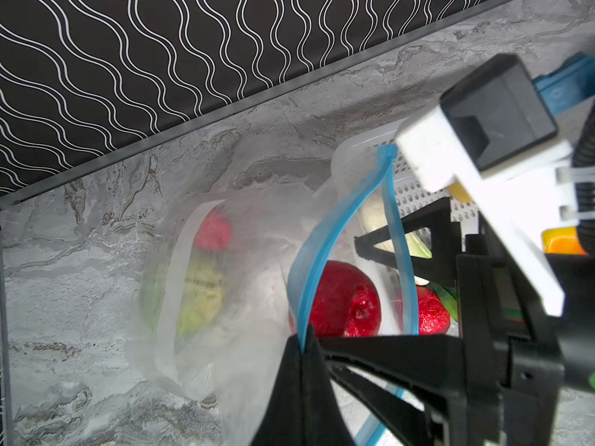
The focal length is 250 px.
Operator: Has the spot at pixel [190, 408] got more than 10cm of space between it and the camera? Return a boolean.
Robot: True
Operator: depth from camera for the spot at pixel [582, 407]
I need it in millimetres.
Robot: 305mm
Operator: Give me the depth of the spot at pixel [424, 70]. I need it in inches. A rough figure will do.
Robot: 16in
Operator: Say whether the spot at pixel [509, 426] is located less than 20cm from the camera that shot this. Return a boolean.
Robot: True
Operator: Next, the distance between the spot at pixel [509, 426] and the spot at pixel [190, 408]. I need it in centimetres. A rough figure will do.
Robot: 36cm
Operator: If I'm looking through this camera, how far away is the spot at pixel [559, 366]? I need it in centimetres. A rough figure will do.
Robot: 8cm
